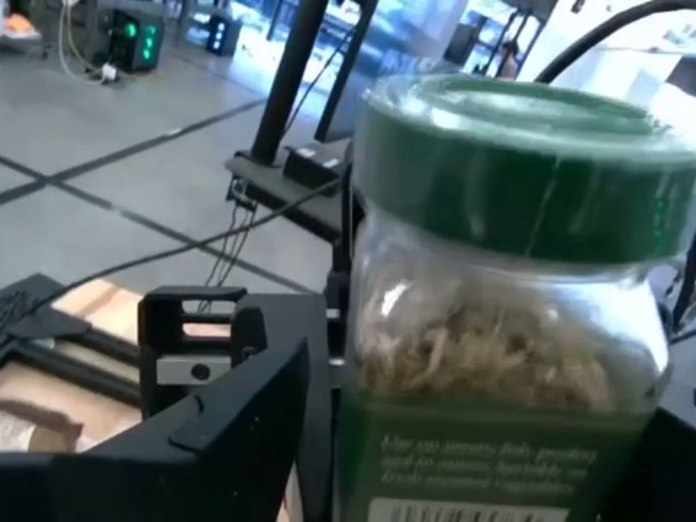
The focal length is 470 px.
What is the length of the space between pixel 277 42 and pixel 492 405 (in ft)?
17.49

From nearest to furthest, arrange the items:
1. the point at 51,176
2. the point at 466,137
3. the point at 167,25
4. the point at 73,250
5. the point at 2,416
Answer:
the point at 466,137 → the point at 2,416 → the point at 73,250 → the point at 51,176 → the point at 167,25

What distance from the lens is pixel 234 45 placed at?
4908 mm

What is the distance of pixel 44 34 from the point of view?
3.71m

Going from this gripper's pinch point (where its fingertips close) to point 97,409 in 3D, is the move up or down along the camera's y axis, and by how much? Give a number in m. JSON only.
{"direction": "down", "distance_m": 0.141}

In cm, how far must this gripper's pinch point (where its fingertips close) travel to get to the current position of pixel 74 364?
54.8

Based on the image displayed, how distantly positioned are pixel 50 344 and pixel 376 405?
1.963 ft

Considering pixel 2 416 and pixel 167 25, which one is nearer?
pixel 2 416

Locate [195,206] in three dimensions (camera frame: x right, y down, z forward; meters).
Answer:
(-0.876, -0.313, 2.774)

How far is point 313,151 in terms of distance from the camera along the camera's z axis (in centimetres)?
92.6

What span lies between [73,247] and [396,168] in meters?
2.36

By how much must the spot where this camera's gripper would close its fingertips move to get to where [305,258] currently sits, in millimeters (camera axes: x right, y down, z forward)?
(-255, -32, 2587)

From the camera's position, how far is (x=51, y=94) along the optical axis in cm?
334.0

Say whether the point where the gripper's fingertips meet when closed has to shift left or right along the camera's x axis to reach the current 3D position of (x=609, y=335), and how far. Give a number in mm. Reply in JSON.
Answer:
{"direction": "right", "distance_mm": 17}

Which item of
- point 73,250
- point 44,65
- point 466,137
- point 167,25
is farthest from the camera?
point 167,25

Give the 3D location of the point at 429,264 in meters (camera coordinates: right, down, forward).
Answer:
(0.011, 0.000, 0.062)

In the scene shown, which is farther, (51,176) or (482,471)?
(51,176)

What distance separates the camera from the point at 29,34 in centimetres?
362.0

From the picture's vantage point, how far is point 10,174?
2383 millimetres

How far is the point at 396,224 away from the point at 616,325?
0.03 m

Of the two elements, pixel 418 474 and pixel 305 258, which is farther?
pixel 305 258

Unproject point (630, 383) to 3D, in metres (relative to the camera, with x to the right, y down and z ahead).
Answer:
(0.037, 0.016, 0.059)

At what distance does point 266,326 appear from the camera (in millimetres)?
140

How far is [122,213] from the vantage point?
244.5 centimetres

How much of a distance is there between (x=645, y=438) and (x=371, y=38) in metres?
0.78

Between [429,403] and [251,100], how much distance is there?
203.80 inches

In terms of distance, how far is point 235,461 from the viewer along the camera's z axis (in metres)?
0.07
